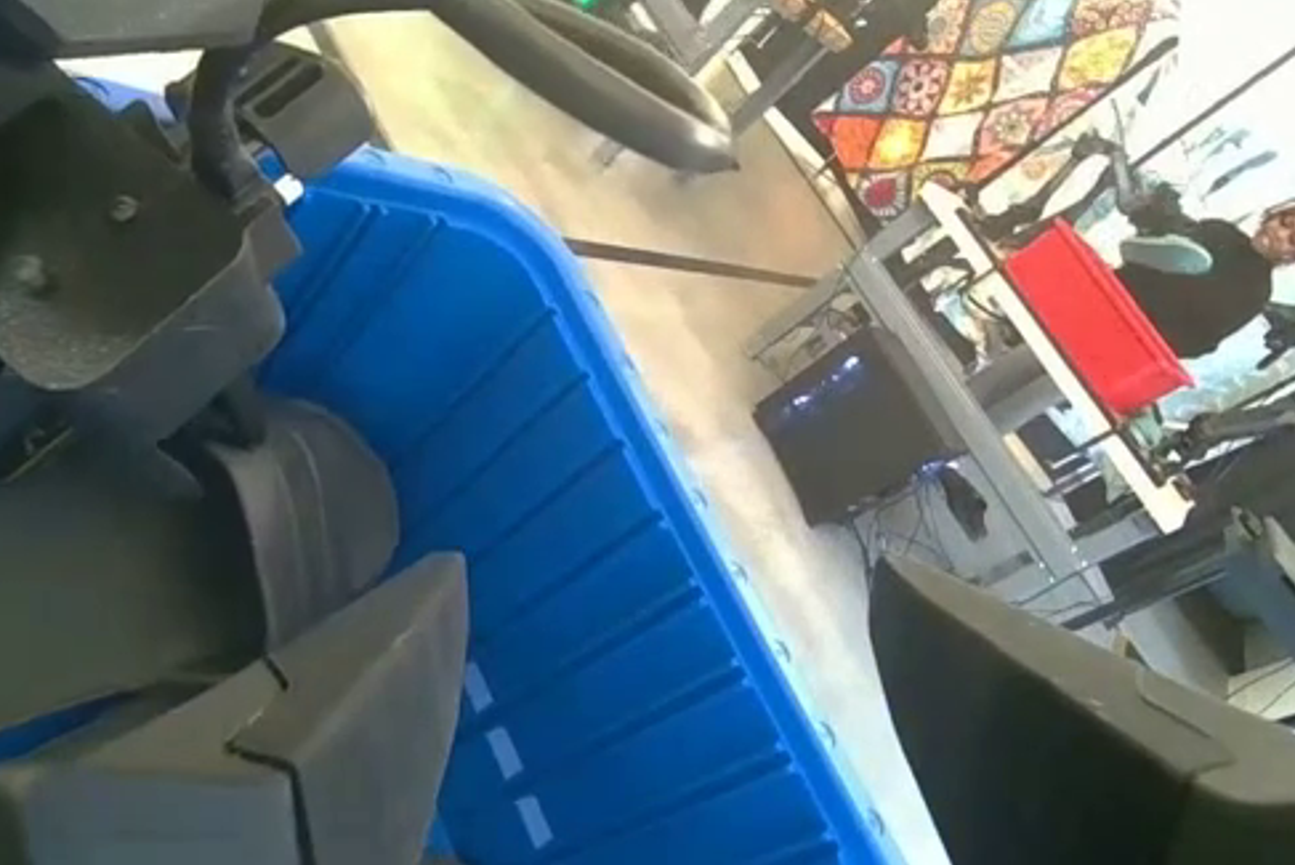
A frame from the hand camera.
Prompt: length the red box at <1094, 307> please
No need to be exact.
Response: 0.6 metres

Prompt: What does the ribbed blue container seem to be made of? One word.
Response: Plastic

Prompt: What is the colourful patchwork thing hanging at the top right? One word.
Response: Fabric

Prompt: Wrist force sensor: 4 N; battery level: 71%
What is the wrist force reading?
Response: 4 N

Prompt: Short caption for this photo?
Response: Gripper above a blue bin

